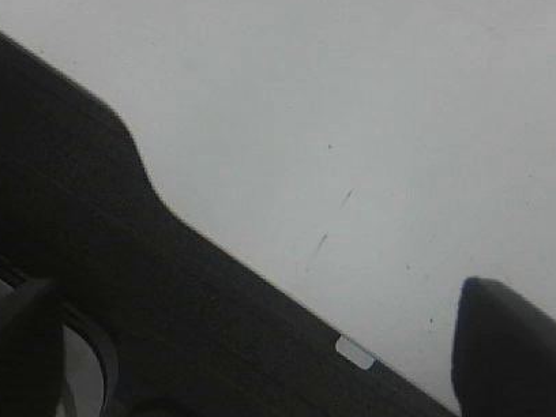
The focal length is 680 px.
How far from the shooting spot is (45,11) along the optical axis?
32.1 cm

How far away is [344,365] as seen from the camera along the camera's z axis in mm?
1058

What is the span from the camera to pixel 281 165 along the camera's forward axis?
32.4cm

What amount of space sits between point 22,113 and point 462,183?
885 millimetres

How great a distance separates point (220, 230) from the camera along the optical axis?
0.319m

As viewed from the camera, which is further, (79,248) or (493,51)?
(79,248)

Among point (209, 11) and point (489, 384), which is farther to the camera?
point (209, 11)

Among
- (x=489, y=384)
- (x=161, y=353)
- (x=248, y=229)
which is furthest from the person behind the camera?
(x=161, y=353)

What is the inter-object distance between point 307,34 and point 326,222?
0.093 meters

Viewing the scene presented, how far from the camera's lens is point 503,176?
33.3cm

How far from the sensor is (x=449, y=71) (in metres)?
0.336

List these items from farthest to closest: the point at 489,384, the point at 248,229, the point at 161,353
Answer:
the point at 161,353, the point at 248,229, the point at 489,384

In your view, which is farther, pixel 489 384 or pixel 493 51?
pixel 493 51

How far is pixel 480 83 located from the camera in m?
0.337

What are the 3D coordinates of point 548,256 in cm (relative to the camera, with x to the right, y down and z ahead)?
(12.9, 2.3, 33.2)

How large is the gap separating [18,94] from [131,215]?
26.4 cm

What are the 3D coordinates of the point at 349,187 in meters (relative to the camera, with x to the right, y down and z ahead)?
(0.034, -0.010, 0.325)

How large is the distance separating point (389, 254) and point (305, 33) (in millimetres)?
114

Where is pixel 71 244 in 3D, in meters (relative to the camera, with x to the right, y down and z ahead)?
(-0.313, 0.054, 1.038)

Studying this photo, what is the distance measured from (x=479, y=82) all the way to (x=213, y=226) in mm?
149

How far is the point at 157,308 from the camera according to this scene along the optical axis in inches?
40.79

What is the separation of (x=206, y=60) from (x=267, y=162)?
58mm

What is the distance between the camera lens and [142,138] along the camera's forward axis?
1.050ft
